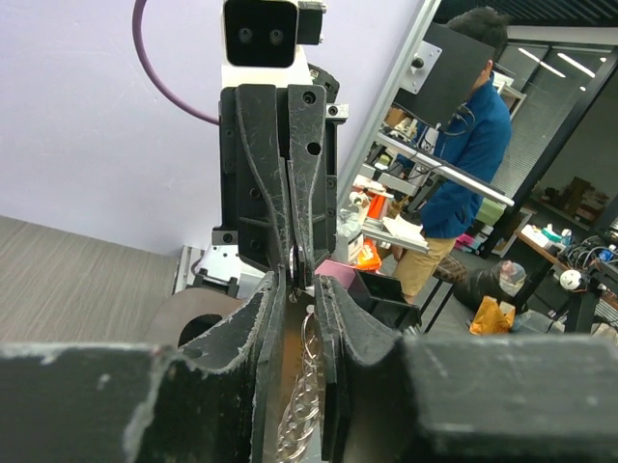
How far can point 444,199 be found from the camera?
1.42 meters

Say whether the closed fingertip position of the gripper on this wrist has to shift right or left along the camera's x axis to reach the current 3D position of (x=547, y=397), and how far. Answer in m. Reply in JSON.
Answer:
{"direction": "right", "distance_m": 0.023}

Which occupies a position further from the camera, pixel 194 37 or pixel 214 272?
pixel 194 37

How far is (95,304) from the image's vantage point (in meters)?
0.63

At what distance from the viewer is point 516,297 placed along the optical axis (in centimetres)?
299.0

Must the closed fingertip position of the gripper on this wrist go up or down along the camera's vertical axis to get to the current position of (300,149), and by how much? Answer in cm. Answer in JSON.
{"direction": "up", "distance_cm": 6.3}

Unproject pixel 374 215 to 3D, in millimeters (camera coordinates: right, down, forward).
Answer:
(262, -73, 1551)

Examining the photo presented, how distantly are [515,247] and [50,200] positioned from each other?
4.46m

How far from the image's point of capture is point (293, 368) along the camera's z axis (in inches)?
5.84

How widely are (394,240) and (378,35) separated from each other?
85.4 cm

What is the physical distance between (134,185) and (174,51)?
0.917ft

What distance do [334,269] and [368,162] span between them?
29.9 centimetres

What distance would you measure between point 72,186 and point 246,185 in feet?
2.31

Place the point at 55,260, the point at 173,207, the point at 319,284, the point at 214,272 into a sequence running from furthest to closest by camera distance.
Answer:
the point at 173,207 → the point at 55,260 → the point at 214,272 → the point at 319,284

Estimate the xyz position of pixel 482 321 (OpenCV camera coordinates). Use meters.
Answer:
(1.322, 0.676, 2.890)

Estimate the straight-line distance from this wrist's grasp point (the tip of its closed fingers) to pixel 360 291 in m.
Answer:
0.77

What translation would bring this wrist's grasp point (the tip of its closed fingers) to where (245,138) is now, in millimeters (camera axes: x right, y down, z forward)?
(-30, -68, 49)

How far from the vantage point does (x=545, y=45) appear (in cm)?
442.0

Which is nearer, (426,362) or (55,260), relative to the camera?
(426,362)

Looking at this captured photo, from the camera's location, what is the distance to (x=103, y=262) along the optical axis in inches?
28.44

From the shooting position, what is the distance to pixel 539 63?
4.42 meters

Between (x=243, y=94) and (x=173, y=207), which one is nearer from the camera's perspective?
(x=243, y=94)

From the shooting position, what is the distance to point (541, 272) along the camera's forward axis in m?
3.00

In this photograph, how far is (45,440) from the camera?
0.096 ft

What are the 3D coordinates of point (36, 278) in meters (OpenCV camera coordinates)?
(-0.454, 0.074, 0.622)

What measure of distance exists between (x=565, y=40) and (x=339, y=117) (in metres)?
5.09

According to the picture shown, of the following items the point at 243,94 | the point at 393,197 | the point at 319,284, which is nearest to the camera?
the point at 319,284
